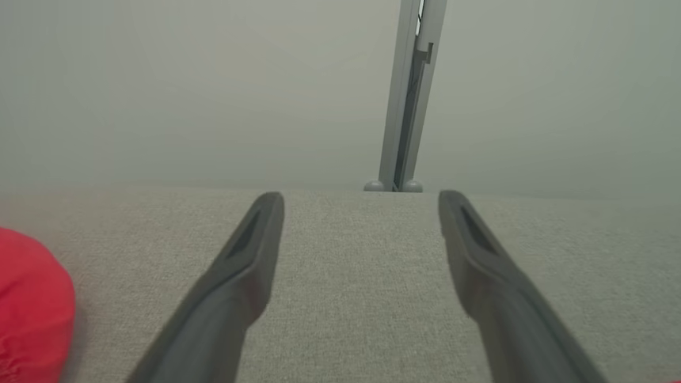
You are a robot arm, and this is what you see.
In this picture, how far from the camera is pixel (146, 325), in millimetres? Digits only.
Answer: 249
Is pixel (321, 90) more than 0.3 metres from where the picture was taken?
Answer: Yep
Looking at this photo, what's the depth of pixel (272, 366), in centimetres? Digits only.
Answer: 22.7
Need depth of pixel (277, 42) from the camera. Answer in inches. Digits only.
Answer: 24.2
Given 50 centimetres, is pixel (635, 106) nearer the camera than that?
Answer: Nope
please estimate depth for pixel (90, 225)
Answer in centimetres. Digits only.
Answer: 35.1
